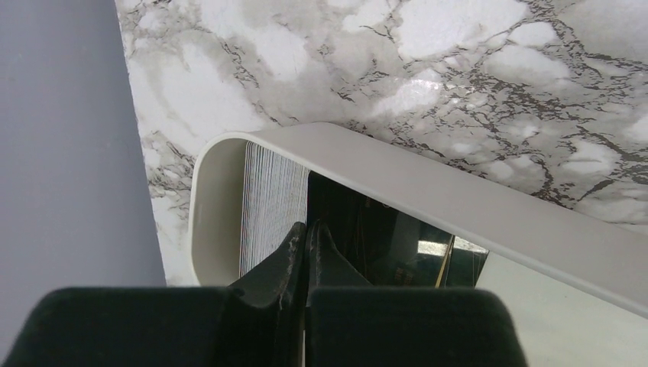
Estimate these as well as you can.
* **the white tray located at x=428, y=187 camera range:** 13 cm
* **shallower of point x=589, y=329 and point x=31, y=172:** point x=589, y=329
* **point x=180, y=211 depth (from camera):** 30 cm
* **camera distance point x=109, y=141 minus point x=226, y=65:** 9 cm
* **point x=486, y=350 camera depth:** 3 cm
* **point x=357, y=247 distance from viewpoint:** 20 cm
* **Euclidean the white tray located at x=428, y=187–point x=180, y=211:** 24 cm
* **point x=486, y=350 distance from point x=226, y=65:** 24 cm
